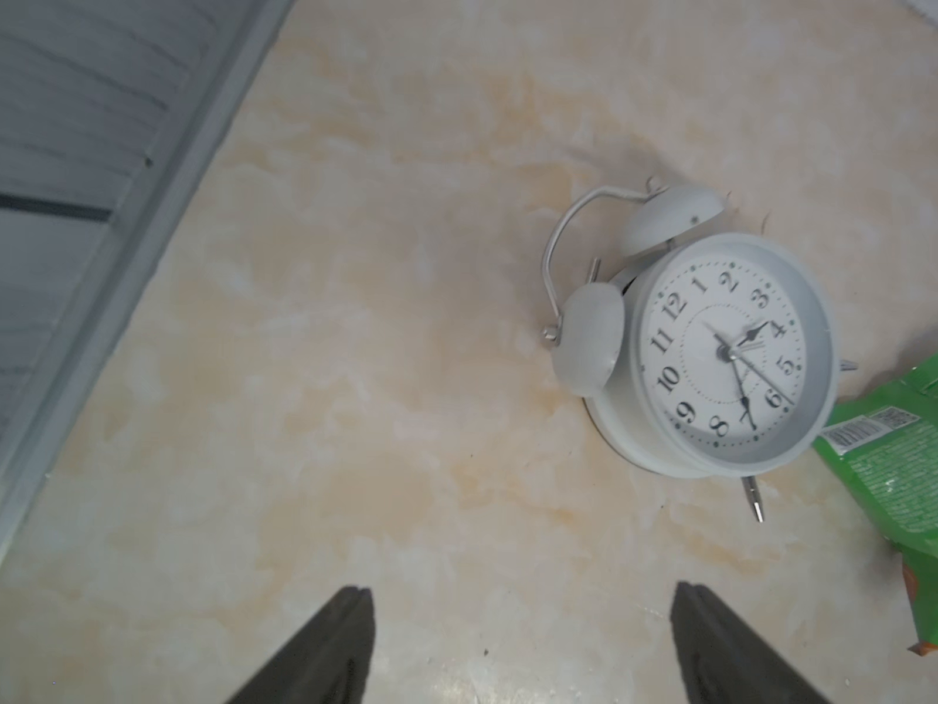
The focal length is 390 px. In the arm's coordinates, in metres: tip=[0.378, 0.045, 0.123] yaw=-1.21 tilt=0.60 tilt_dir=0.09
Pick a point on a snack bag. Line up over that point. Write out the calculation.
Snack bag: pixel (933, 488)
Going straight down, the gripper lands at: (472, 501)
Error right in the image ≈ 0.224 m
Error up in the image ≈ 0.006 m
Image right, in the arm's axes = (cos(yaw), sin(yaw)) = (cos(-1.21), sin(-1.21)) = (0.353, -0.936)
Image up, in the arm's axes = (-sin(yaw), cos(yaw)) = (0.936, 0.353)
Move = error right × image right + error up × image up = 0.224 × (0.353, -0.936) + 0.006 × (0.936, 0.353) = (0.085, -0.208) m
Target = tip + move = (0.378, 0.045) + (0.085, -0.208) = (0.463, -0.163) m
Length of the move = √(0.085² + (-0.208)²) = 0.225 m
Lined up before the move (within 0.02 m)? 0.225 ≥ 0.02, so no
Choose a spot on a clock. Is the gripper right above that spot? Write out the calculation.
Clock: pixel (727, 360)
Going straight down, the gripper lands at: (472, 501)
Error right in the image ≈ 0.112 m
Error up in the image ≈ 0.064 m
Image right, in the arm's axes = (cos(yaw), sin(yaw)) = (cos(-1.21), sin(-1.21)) = (0.353, -0.936)
Image up, in the arm's axes = (-sin(yaw), cos(yaw)) = (0.936, 0.353)
Move = error right × image right + error up × image up = 0.112 × (0.353, -0.936) + 0.064 × (0.936, 0.353) = (0.099, -0.082) m
Target = tip + move = (0.378, 0.045) + (0.099, -0.082) = (0.477, -0.037) m
Length of the move = √(0.099² + (-0.082)²) = 0.129 m
Lined up (within 0.02 m)? 0.129 ≥ 0.02, so no
